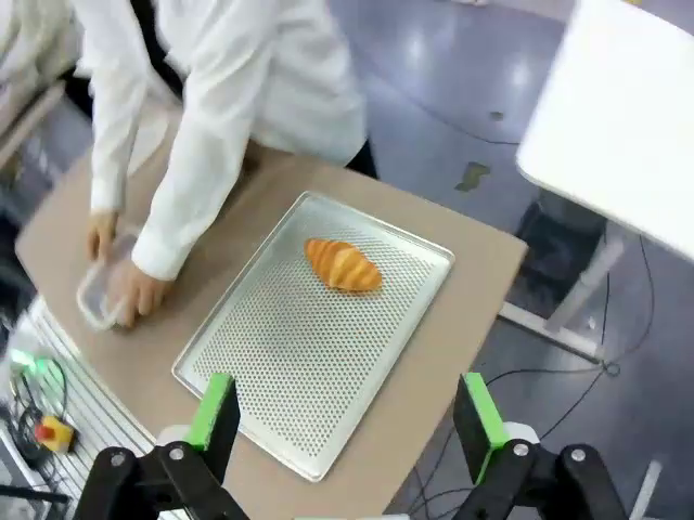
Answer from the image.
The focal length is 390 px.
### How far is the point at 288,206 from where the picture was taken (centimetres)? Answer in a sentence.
The depth at the point at 288,206 is 73.0 cm.

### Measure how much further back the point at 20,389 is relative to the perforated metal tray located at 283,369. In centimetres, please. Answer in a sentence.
In this image, the point at 20,389 is behind the perforated metal tray located at 283,369 by roughly 17.3 cm.

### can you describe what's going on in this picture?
a robot's gripper is reaching over a brown table that has a perforated metal tray with a croissant on it. someone in a white long-sleeved top is leaning over the table, handling a clear or whitish plastic-looking container. around them there's a shiny grey floor with cables on it and a white table off to the right.

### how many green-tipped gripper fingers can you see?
two

